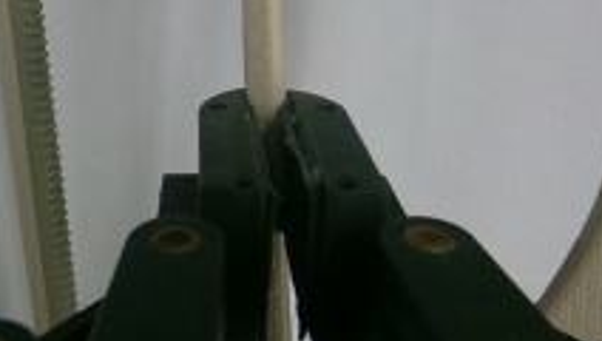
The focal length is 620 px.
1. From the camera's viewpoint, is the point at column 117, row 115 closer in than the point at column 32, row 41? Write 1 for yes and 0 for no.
0
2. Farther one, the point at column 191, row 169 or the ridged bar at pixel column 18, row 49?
the point at column 191, row 169
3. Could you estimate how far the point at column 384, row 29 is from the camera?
approximately 0.230 m
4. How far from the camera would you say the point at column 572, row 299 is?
approximately 0.106 m
